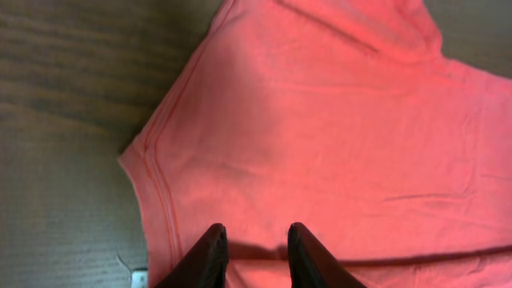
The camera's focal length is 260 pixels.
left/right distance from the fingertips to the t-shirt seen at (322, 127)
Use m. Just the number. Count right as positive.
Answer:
0.058
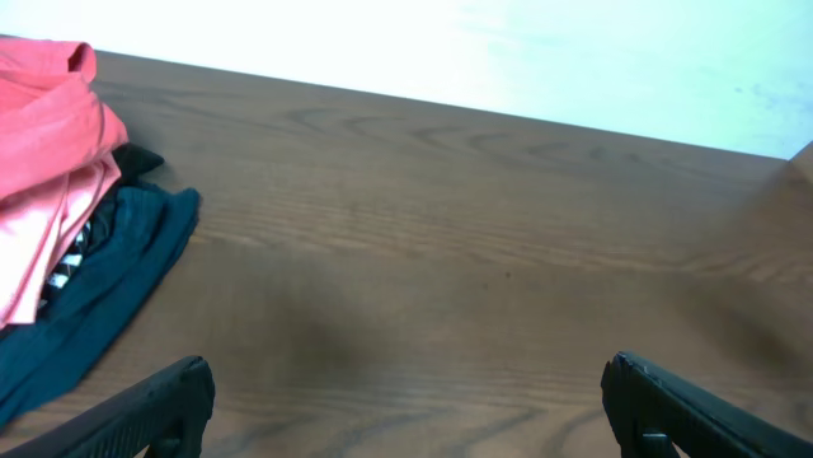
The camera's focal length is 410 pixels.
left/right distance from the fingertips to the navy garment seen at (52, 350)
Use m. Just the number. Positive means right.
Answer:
-0.280
